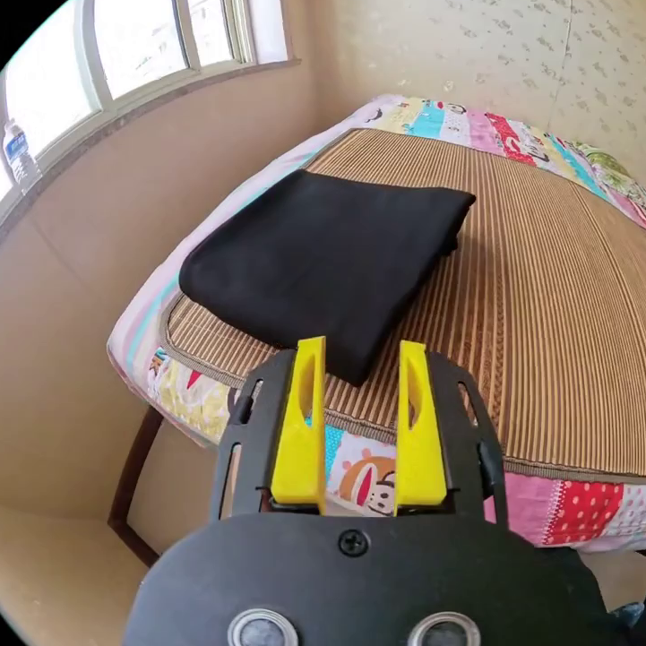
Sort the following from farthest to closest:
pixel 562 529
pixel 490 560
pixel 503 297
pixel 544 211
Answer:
pixel 544 211, pixel 503 297, pixel 562 529, pixel 490 560

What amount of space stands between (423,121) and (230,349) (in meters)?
1.110

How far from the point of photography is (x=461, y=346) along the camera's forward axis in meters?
0.277

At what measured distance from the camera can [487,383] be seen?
244 mm

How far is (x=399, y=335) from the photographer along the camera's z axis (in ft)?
0.975

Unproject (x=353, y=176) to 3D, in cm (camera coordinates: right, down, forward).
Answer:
(5.9, -34.2, 53.5)

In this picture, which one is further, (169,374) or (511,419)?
(169,374)

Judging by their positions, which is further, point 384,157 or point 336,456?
point 384,157

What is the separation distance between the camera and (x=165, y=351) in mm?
341

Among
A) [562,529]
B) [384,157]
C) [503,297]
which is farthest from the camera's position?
[384,157]

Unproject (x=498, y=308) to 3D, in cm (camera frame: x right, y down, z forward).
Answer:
(24.1, -2.5, 29.6)

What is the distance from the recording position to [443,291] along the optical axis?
1.070ft

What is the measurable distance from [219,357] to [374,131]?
87.0 centimetres

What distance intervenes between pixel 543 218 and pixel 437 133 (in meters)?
0.556

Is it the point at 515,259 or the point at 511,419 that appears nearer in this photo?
the point at 511,419

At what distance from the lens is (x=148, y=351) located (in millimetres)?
349

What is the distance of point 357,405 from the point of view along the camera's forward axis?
0.259m

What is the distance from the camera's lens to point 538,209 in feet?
1.371

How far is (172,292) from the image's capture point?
0.401m

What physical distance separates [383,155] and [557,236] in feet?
1.584

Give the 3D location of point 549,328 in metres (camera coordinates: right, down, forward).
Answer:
(0.316, 0.000, 0.263)

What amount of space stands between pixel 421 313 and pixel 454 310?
0.155 feet

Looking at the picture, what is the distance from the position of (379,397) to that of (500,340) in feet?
0.577
